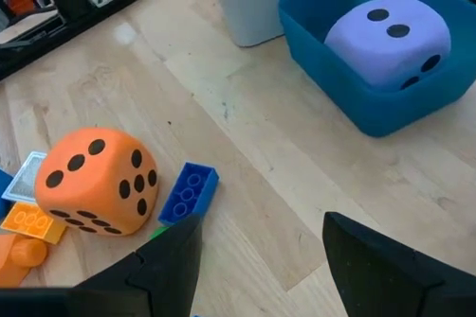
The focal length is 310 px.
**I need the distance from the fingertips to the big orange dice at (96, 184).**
My estimate: 7.0 in.

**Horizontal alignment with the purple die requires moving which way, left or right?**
Right, no doubt.

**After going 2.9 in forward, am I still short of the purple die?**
yes

